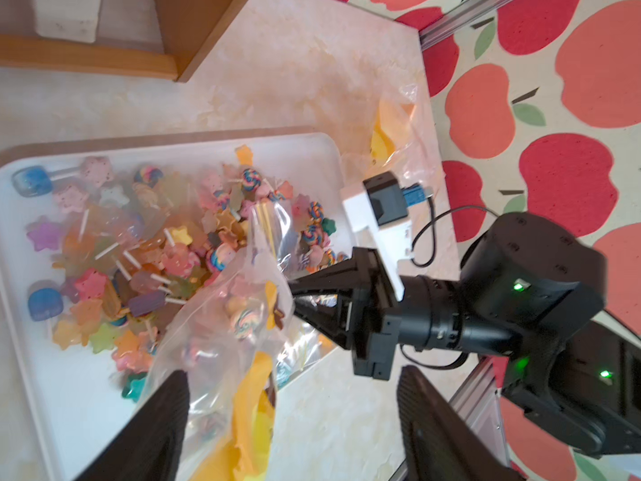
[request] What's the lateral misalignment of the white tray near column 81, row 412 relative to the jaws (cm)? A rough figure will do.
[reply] left: 16
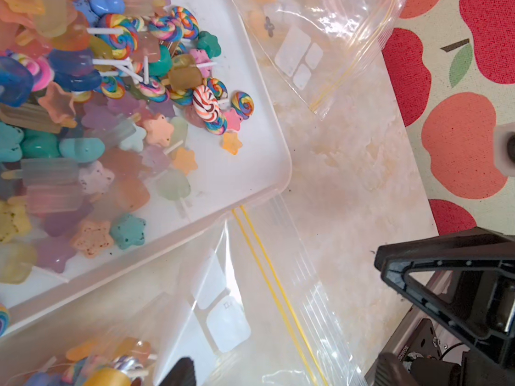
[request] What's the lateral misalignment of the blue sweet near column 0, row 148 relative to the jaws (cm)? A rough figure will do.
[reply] left: 14
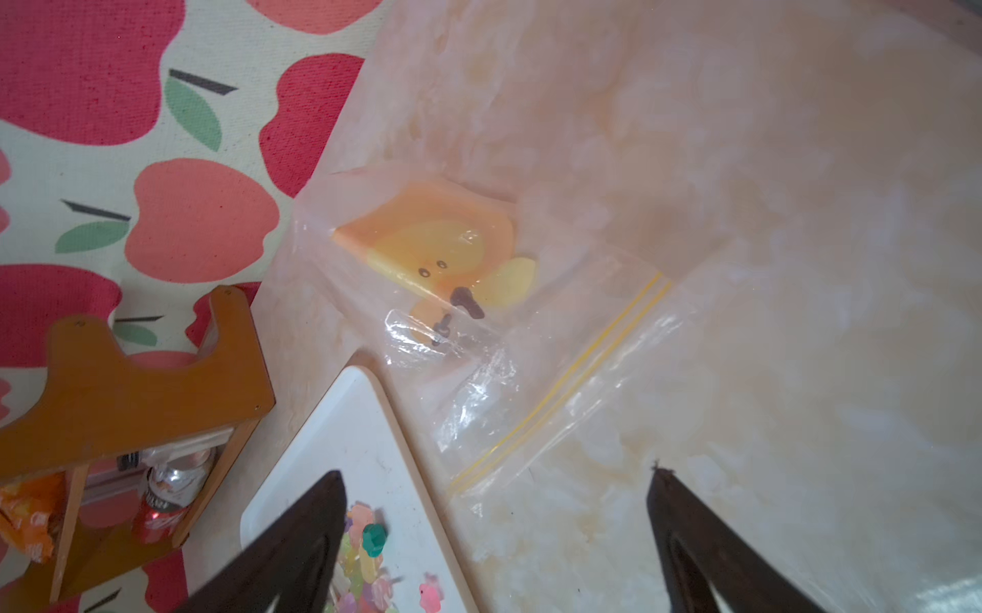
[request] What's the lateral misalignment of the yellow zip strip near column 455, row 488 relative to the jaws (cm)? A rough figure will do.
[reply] left: 3
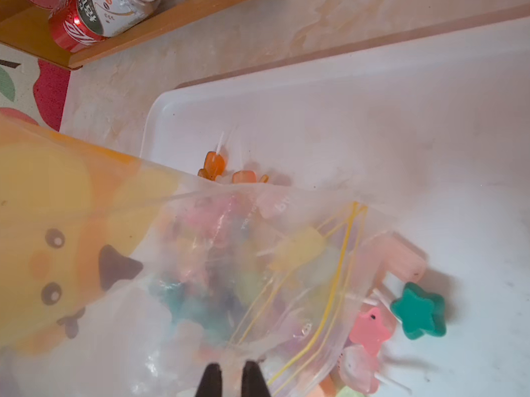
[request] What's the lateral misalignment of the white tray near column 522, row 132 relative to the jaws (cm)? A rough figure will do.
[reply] right: 13
